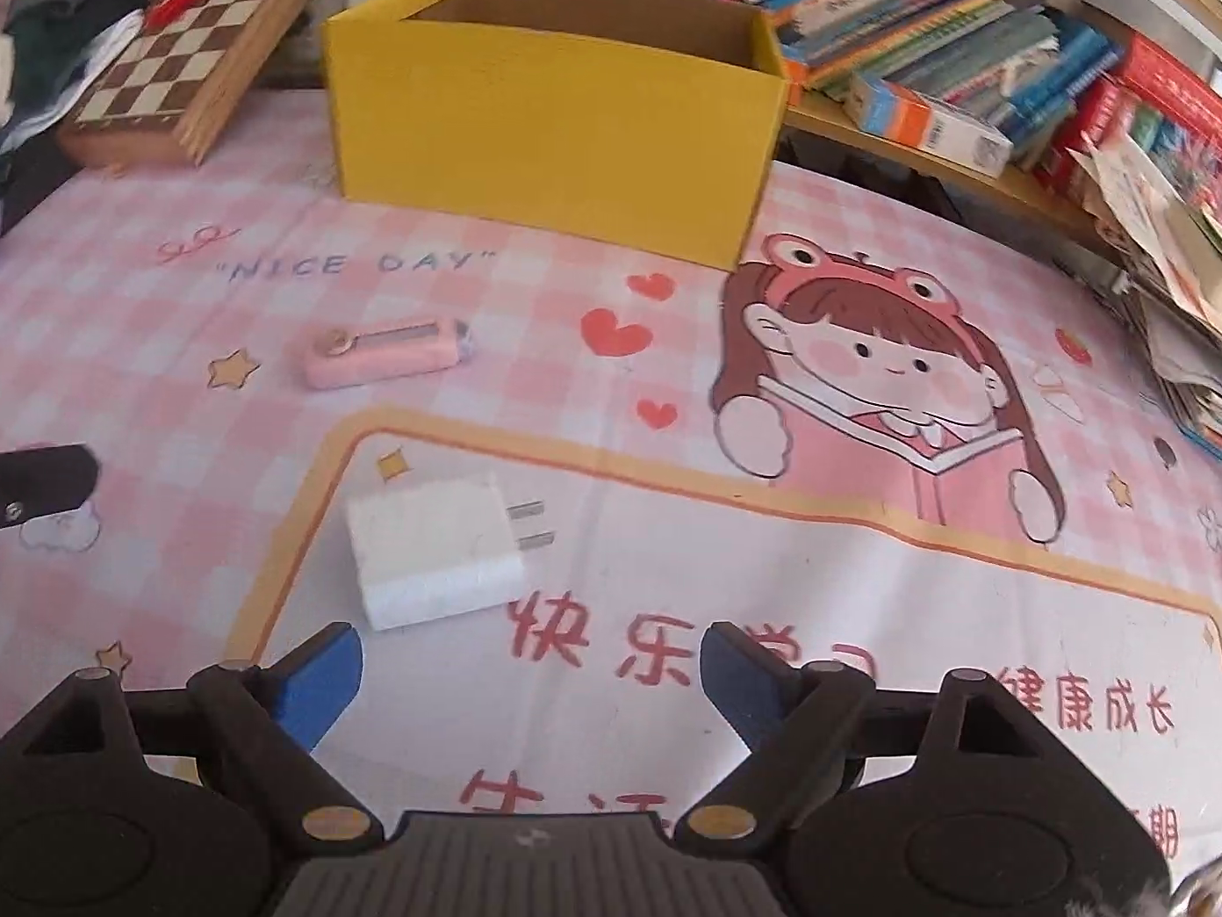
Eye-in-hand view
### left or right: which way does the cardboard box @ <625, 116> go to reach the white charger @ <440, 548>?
Left

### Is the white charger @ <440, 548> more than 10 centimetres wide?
No

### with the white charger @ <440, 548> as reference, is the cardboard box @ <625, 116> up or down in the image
Up

